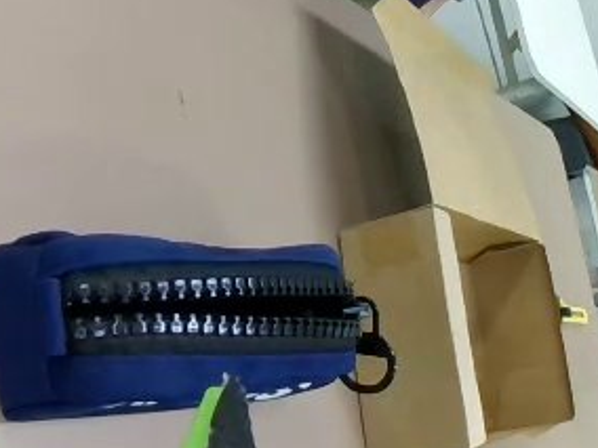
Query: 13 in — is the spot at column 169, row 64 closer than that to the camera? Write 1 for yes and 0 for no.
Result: 0
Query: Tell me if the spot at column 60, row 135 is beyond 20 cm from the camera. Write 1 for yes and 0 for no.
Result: 1
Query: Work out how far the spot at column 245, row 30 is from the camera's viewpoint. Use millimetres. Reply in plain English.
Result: The z-distance from the camera to the spot at column 245, row 30 is 566 mm.
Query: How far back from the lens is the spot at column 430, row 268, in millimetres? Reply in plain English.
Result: The camera is separated from the spot at column 430, row 268 by 547 mm.
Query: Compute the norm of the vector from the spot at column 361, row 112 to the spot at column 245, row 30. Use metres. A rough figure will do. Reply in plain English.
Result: The estimated distance from the spot at column 245, row 30 to the spot at column 361, row 112 is 0.16 m.
